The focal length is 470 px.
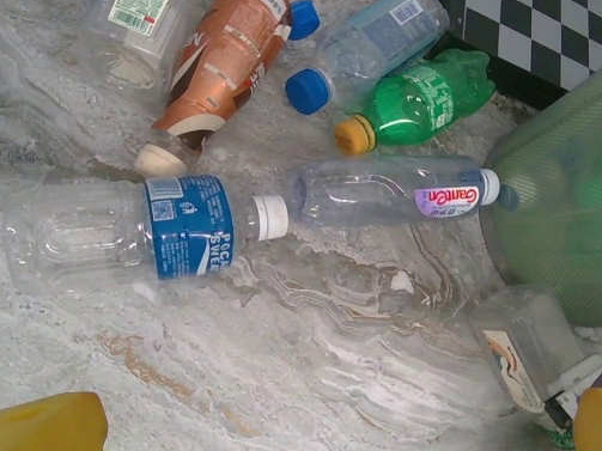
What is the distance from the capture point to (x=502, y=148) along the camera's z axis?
0.437 m

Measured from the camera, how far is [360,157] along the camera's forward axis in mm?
354

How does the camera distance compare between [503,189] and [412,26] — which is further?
[503,189]

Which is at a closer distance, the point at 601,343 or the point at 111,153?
the point at 111,153

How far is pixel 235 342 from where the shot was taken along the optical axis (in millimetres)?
332

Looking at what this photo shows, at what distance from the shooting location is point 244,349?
33.3 centimetres

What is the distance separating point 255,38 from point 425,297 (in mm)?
242

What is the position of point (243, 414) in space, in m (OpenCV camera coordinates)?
(-0.039, 0.130, 0.321)

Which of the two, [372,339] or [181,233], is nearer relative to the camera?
[181,233]

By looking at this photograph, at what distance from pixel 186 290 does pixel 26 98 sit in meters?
0.168

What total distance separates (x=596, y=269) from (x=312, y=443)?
25.6 centimetres

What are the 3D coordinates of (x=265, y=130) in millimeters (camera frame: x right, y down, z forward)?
(-28, -76, 383)

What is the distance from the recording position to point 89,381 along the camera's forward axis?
11.72 inches

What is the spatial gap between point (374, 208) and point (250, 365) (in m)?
0.143

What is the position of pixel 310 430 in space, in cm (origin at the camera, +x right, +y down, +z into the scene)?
(0.7, 14.7, 33.2)

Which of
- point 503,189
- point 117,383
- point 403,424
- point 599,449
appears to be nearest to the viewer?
point 599,449

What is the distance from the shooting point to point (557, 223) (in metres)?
0.367

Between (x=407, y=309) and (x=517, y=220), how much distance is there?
12.8cm

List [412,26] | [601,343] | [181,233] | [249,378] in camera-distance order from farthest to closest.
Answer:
[601,343], [412,26], [249,378], [181,233]

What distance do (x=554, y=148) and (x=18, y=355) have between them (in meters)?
0.406

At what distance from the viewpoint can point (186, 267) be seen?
0.290 meters

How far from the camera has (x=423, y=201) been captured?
0.355m

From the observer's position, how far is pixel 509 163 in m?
0.414
